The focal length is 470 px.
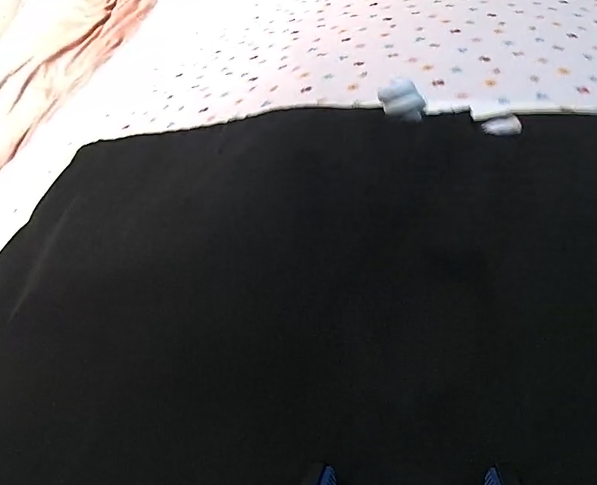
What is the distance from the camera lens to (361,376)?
0.144 metres

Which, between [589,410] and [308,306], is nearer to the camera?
[589,410]

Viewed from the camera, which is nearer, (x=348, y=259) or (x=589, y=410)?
(x=589, y=410)

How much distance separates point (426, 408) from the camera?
5.18 inches

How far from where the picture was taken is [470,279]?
0.511 ft

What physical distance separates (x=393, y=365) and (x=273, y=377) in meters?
0.040

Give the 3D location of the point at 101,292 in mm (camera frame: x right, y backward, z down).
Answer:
(-90, -207, 18)

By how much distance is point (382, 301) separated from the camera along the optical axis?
0.158 meters

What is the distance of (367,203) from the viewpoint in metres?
0.188

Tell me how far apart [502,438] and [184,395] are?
0.349ft

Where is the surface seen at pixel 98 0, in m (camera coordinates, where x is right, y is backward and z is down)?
(-0.335, -0.660, -0.399)

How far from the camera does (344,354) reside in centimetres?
15.1

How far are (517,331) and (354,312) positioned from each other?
54mm

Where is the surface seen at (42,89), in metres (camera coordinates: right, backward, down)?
(-0.365, -0.589, -0.230)

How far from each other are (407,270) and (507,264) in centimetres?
3.5

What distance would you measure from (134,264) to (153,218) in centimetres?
2.4

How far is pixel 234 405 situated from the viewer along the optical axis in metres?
0.152

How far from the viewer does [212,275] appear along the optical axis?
19.2 cm

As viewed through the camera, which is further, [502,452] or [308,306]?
[308,306]

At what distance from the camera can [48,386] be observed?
0.611 ft

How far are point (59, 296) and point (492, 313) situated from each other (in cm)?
19.4
